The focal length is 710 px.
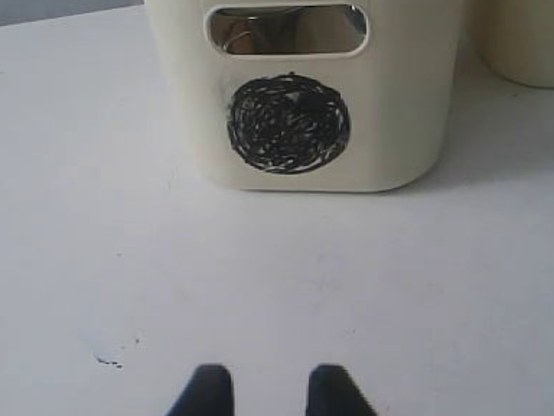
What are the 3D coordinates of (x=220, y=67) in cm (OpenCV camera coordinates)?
(-3.0, -7.5, 37.9)

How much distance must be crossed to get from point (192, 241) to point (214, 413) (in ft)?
1.061

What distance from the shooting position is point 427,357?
0.334 metres

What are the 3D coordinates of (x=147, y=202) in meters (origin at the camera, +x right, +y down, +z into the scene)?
(-0.083, -0.003, 0.456)

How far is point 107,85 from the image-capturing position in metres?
0.596

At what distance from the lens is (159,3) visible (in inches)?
14.25

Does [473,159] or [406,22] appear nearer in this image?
[406,22]

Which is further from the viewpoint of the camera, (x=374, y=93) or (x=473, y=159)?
(x=473, y=159)

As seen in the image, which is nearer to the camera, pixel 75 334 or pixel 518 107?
pixel 75 334

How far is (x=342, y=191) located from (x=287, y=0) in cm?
13.5

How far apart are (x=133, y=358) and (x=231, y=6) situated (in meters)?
0.180

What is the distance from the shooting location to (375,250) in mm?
399

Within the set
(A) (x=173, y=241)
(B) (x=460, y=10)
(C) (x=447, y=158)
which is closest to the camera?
(B) (x=460, y=10)

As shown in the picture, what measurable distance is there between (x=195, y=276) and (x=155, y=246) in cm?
3.9

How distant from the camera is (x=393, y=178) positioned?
0.429 m

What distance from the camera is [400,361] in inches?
13.13

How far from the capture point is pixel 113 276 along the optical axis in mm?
401

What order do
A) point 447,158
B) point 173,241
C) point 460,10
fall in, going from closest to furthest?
point 460,10 < point 173,241 < point 447,158

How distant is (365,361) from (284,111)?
0.144 meters

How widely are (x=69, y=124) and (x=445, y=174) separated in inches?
11.24

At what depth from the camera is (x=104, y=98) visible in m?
0.578

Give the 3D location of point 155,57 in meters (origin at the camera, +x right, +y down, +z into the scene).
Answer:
(-0.108, -0.134, 0.633)

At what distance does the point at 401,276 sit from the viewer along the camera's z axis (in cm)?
38.0
